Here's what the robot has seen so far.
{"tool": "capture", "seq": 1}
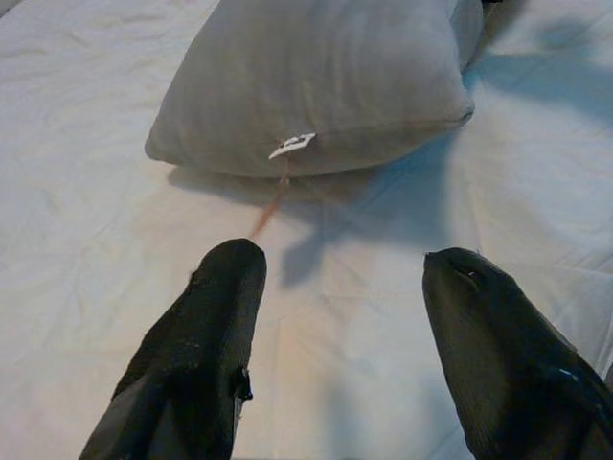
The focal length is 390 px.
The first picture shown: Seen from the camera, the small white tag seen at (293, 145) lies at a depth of 23.9 cm.
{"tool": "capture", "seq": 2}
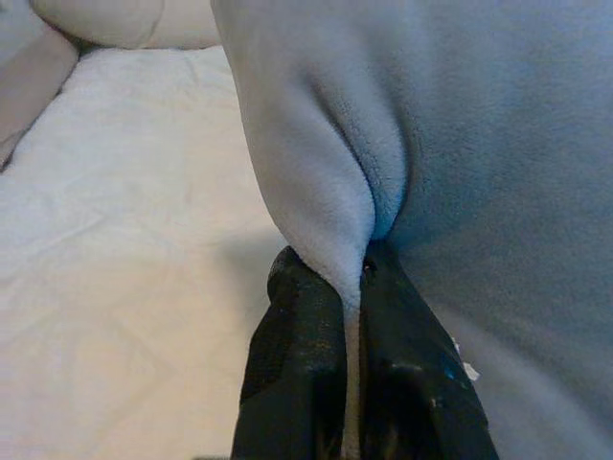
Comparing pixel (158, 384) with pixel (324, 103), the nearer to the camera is pixel (324, 103).
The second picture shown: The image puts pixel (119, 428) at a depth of 27.6 cm.
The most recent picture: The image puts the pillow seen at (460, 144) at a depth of 7.8 cm.
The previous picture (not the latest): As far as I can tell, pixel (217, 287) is 7.6 cm from the camera.
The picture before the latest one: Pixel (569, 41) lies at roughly 34.9 cm from the camera.
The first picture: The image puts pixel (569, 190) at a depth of 28.9 cm.
